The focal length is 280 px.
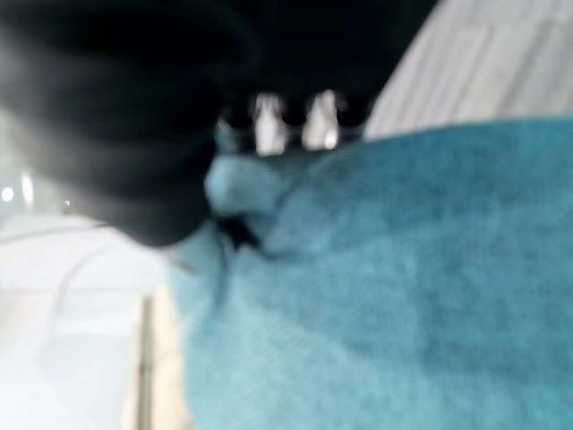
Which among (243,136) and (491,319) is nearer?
(491,319)

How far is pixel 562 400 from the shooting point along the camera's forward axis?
2.69 inches

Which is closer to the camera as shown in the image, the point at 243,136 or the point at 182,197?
the point at 182,197

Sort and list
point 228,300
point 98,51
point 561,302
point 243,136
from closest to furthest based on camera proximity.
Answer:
point 98,51 → point 561,302 → point 228,300 → point 243,136

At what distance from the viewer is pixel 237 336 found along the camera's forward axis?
9.6 cm

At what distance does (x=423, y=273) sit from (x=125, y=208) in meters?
0.083

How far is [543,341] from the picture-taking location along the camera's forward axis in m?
0.069

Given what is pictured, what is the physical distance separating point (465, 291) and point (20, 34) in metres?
0.109

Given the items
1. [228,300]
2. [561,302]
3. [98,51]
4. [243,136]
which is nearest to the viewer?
[98,51]

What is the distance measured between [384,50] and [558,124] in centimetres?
5.9

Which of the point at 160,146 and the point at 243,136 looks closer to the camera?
the point at 160,146

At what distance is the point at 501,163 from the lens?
3.28 inches

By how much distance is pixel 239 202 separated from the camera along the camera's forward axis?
0.098 meters

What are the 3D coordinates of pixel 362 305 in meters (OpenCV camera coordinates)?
(0.026, 0.022, 0.082)

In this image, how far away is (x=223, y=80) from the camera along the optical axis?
0.067 meters

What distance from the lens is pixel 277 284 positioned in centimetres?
9.1

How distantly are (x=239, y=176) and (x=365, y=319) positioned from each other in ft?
0.199

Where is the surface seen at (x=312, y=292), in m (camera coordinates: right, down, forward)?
(0.012, 0.020, 0.089)

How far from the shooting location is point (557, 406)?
0.069 meters

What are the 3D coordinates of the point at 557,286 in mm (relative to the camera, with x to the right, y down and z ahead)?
(72, 15, 71)

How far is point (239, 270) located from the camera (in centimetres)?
9.8

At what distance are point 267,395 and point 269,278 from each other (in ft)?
0.154

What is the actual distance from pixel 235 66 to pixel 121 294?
94.4 centimetres
